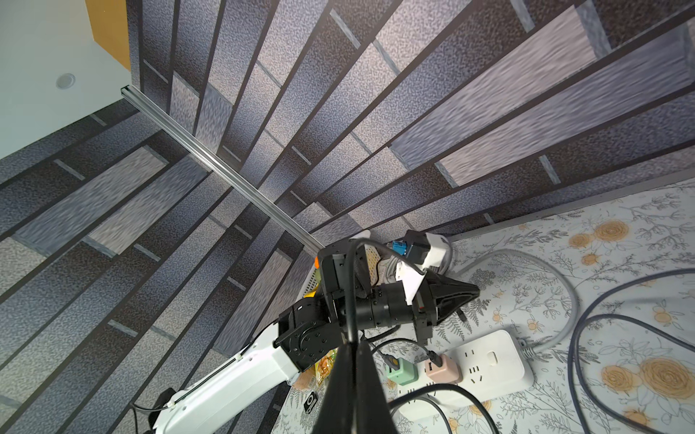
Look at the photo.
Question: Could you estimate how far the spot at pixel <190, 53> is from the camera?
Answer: 61.8 cm

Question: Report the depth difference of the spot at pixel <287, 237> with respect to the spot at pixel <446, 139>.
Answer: 48.9 cm

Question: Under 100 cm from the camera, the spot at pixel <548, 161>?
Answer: Yes

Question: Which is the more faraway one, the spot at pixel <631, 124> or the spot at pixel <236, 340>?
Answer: The spot at pixel <236, 340>

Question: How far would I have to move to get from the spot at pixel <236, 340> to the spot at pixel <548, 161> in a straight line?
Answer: 94.5 cm

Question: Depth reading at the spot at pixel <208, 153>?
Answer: 88.2 cm

